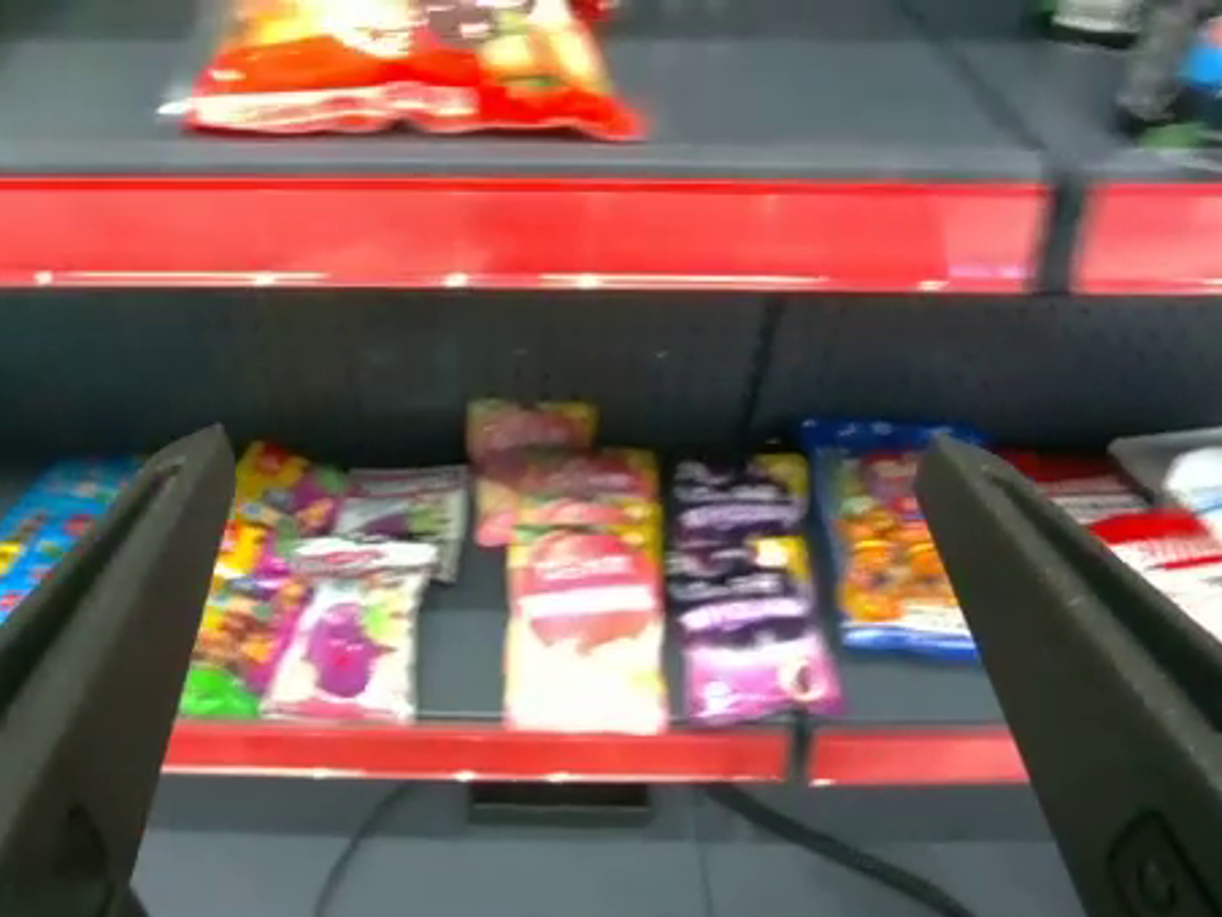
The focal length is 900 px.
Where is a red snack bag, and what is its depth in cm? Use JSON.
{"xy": [333, 66], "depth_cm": 34.6}
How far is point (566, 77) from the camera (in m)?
0.343
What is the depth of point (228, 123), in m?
0.352
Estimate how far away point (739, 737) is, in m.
0.626
